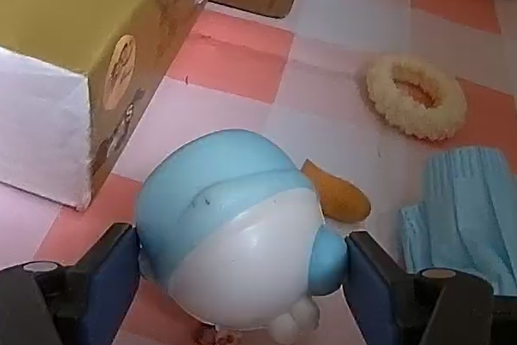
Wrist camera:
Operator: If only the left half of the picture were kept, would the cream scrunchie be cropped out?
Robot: yes
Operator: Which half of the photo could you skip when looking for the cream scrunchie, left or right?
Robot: left
